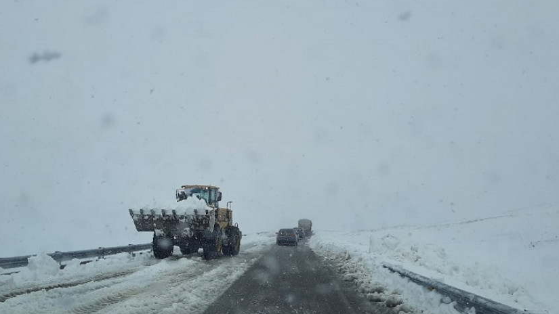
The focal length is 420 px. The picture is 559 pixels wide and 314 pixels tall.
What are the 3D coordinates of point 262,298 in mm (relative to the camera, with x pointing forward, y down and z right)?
(8636, 2959, -360)

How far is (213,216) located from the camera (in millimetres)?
17412

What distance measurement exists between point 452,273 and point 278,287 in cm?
600

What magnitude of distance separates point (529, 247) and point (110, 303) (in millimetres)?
24378

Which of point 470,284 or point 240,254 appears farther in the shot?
point 240,254

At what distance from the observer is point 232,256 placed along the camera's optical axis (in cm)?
2000

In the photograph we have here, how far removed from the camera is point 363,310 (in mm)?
7690

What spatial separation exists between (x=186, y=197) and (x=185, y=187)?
3.11 feet

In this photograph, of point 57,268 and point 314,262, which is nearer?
point 57,268

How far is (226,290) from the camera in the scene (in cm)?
957

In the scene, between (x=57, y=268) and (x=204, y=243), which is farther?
(x=204, y=243)

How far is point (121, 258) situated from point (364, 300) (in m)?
11.9

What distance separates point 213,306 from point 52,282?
17.3 feet

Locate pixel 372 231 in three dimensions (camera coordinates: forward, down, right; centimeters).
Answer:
(7202, 1273, 1553)

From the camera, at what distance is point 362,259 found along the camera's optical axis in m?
15.5

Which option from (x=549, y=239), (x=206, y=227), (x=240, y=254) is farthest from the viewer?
(x=549, y=239)

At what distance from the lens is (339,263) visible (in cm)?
1674

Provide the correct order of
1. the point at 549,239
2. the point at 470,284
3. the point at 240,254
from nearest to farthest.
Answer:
the point at 470,284, the point at 240,254, the point at 549,239

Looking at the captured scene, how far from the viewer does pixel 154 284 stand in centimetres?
1001

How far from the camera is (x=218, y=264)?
1548 cm

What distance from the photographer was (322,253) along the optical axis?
2349 centimetres

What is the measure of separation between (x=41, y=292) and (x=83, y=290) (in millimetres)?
873

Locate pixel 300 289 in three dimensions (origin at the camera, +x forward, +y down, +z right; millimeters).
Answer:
(9941, 3176, 483)
